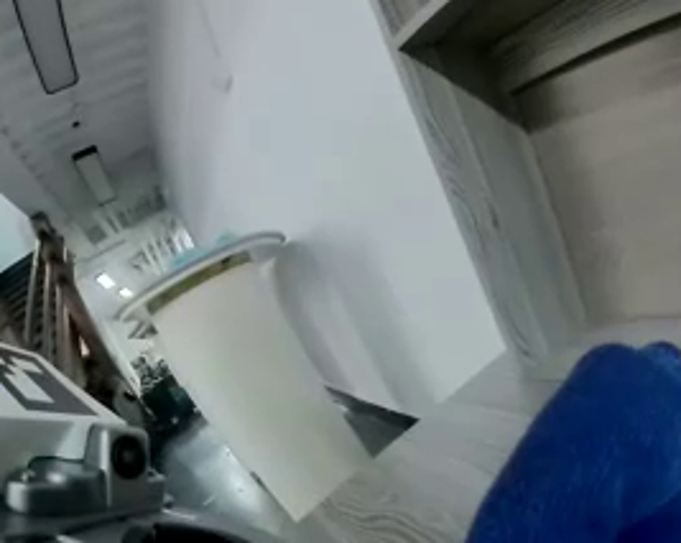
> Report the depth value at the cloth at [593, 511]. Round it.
Looks like 5 centimetres.
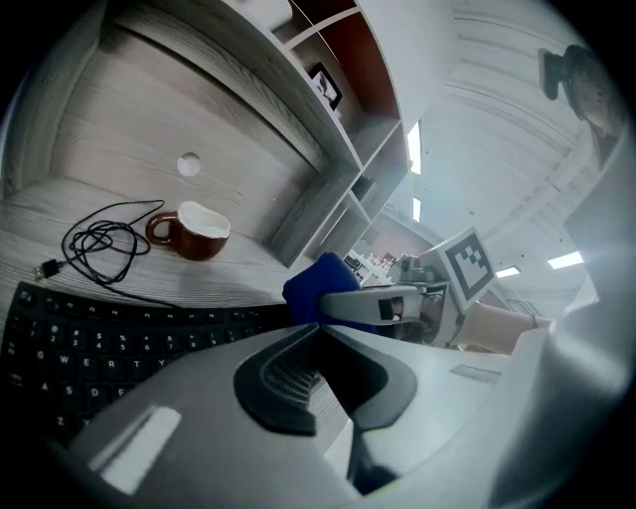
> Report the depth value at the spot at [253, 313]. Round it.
Looks like 17 centimetres.
